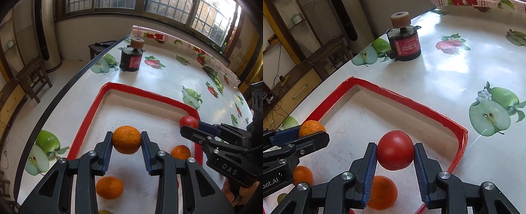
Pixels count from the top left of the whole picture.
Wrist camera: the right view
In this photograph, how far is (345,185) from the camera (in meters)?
0.07

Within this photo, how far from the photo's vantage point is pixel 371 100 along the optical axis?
0.24m

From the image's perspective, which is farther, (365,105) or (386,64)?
(386,64)

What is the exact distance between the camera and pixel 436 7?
1.377ft

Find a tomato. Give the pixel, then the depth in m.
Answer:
[395, 150], 0.108 m

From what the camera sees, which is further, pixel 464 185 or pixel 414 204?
pixel 414 204

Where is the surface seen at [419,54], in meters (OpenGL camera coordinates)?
(0.050, 0.105, -0.287)

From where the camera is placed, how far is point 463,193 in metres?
0.06

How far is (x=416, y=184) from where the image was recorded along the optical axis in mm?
145

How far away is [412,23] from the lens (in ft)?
1.20

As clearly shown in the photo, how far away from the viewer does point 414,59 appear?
0.28m

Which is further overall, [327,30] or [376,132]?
[327,30]

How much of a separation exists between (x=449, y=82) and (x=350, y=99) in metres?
0.17

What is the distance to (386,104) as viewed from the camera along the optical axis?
0.22m

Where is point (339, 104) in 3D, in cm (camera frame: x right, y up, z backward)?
(-9.4, 0.4, -24.8)

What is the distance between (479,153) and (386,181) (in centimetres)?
10.6

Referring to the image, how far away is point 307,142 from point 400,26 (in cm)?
22.8

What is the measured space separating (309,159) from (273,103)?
5.276ft
